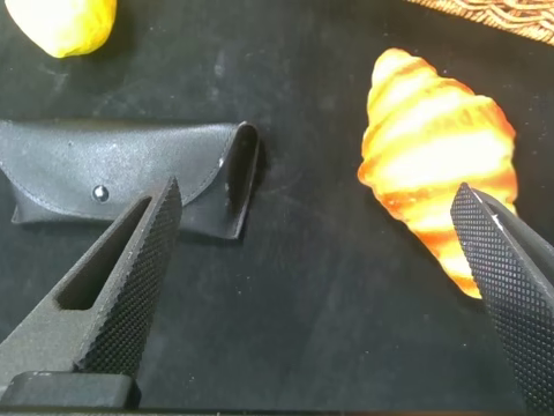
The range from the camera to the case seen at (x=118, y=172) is 0.23 m.
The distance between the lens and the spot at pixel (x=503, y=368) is 0.21 m.
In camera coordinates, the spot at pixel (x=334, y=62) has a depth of 0.25 m.
